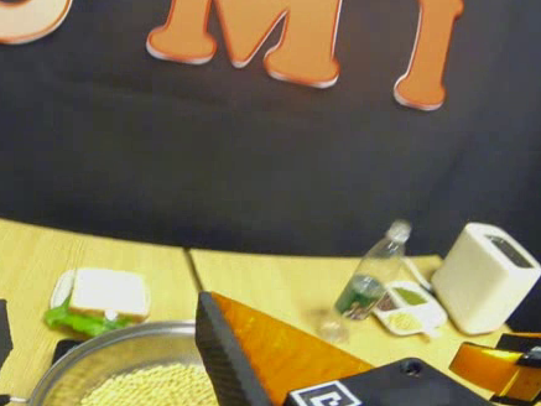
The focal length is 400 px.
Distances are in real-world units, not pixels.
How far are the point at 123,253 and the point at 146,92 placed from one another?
0.331 m

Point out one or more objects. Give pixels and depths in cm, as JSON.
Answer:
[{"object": "wooden counter", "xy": [19, 270], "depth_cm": 52.3}]

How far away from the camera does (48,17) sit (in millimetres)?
495

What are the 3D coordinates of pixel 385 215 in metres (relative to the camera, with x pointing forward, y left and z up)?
(0.944, -0.286, -0.046)

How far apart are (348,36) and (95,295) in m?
0.648

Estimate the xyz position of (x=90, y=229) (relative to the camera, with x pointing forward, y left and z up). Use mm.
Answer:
(748, 359, -70)

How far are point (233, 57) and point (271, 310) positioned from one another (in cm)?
49.1

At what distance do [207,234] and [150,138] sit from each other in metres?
0.274

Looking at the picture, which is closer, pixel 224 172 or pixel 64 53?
pixel 64 53

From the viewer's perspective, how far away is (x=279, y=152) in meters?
0.761

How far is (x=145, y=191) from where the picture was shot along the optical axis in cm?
72.9

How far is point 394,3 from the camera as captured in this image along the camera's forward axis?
0.681 m

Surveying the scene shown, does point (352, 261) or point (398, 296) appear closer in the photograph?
point (398, 296)

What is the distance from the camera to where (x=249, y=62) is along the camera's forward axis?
64.4cm

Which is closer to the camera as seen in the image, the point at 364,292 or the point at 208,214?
the point at 364,292

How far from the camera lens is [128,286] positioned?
21.74 inches

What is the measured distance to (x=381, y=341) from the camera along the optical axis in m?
0.643

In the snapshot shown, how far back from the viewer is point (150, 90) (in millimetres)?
621
